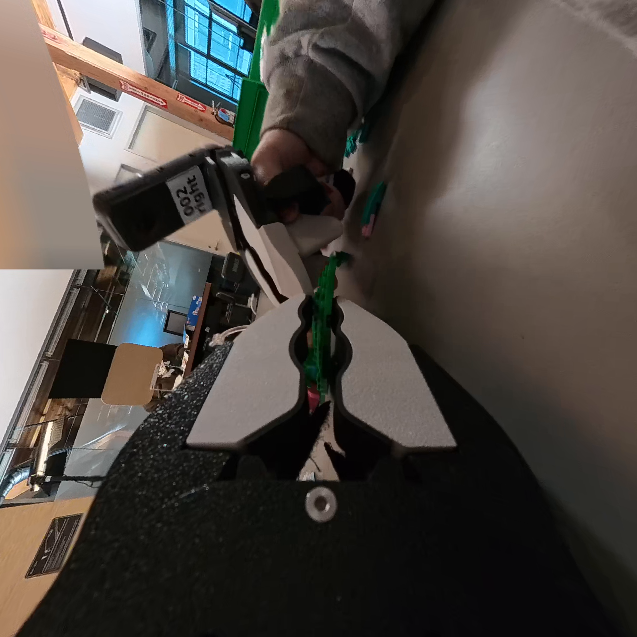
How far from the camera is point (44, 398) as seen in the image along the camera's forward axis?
3.209 m

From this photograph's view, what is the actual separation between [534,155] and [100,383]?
73.78 inches

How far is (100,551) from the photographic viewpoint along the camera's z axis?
47mm

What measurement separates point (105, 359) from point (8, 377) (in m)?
2.646

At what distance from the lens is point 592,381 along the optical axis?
0.073m

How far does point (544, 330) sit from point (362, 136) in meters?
0.243

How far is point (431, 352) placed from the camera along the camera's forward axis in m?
0.126

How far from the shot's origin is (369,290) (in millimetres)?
189

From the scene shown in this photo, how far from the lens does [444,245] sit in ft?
0.439

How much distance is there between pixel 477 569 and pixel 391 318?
0.125 m

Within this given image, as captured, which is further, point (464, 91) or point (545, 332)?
point (464, 91)

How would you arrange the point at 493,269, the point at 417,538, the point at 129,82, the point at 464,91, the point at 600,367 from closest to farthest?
the point at 417,538
the point at 600,367
the point at 493,269
the point at 464,91
the point at 129,82

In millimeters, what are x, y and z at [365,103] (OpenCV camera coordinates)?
(39, -177, 220)

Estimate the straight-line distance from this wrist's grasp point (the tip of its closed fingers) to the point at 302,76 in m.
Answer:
0.176

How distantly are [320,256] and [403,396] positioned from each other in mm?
164

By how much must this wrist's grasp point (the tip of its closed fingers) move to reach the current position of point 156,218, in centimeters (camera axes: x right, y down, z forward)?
(-12.4, -6.7, 6.0)

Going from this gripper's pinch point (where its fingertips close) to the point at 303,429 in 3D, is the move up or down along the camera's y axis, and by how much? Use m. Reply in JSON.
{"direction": "down", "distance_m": 0.042}

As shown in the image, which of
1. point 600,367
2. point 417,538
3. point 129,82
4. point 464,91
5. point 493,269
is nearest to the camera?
point 417,538

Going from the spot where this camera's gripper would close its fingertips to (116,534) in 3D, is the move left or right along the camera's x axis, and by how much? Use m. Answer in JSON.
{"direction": "left", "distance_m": 0.037}

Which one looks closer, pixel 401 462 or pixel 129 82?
pixel 401 462

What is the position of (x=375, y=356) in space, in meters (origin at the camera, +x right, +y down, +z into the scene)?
(0.019, 0.013, 0.090)

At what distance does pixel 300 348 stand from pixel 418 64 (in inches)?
9.08

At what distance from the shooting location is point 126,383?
150.2 centimetres

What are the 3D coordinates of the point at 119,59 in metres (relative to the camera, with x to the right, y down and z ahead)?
(-2.830, -3.695, 3.809)

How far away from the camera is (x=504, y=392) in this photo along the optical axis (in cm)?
9.3

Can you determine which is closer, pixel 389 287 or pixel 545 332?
pixel 545 332

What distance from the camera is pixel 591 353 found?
0.075m
